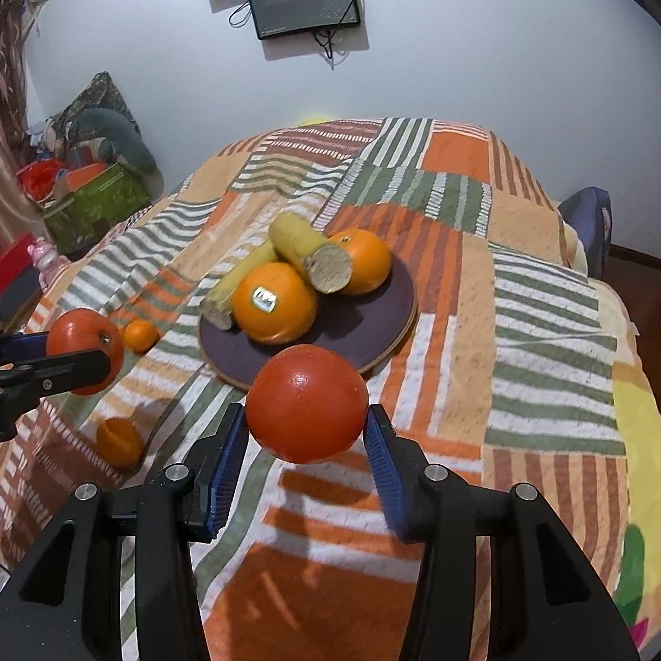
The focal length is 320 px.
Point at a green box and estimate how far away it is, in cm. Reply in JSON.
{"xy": [79, 221], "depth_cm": 115.2}
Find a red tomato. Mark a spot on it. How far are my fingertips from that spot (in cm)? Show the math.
Where the fingertips would meet: pixel (306, 424), depth ≈ 12.9 cm
Red tomato: pixel (307, 400), depth ≈ 10.0 cm
Forward = object depth - fingertip depth = 10.0 - 12.9 = -2.9 cm
Right of the fingertips ≈ 0.0 cm
Down from the fingertips ≈ -1.6 cm
Distance = sqrt(forward^2 + right^2 + down^2) = sqrt((-2.9)^2 + 0.0^2 + (-1.6)^2) = 3.3 cm
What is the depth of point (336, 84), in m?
0.94
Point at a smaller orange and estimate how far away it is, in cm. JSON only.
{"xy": [369, 253], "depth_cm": 25.0}
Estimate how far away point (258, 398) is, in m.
0.11
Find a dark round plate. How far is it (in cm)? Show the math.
Position in the image: (361, 329)
Edges: (213, 368), (416, 302)
Apparent size = sqrt((416 - 213)^2 + (368 - 302)^2) = 213 px
True size ≈ 16.8 cm
Depth = focal length * true size / apparent size = 320 * 16.8 / 213 = 25.2 cm
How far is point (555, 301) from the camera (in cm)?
22.8
